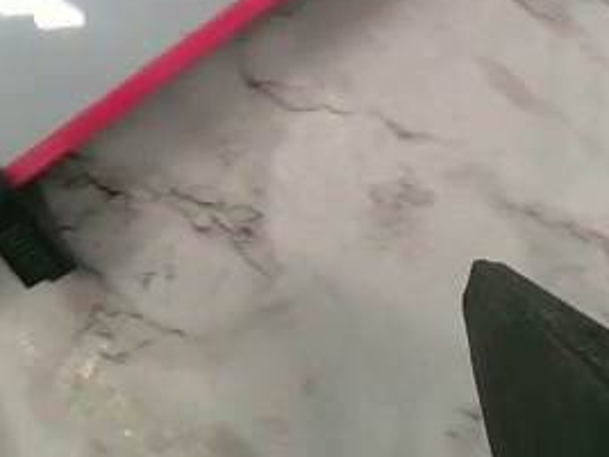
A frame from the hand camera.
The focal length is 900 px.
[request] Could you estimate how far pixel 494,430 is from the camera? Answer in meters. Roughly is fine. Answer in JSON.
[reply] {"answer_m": 0.14}
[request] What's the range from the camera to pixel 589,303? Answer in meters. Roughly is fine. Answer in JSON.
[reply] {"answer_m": 0.23}
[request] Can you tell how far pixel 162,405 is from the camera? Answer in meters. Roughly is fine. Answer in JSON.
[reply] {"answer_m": 0.24}
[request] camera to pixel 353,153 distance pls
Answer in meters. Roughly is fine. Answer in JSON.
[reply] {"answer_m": 0.24}
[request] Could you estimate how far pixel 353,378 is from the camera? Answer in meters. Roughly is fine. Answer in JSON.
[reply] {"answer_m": 0.23}
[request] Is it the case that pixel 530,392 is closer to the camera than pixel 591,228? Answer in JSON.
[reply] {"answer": true}
